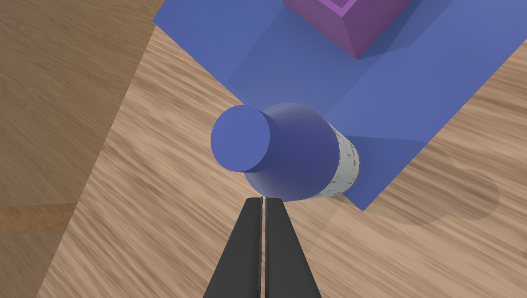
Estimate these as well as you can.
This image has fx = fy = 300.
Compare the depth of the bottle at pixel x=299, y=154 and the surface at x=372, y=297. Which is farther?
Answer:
The farther one is the surface at x=372, y=297.
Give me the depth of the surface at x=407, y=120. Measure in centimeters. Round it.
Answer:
Approximately 28cm.
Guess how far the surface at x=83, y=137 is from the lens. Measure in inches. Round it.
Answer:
55in from the camera.
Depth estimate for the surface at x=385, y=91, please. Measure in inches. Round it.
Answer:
11in from the camera.
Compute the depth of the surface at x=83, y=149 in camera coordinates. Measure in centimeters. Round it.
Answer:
I'd say 139cm.
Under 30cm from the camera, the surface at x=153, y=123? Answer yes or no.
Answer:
no
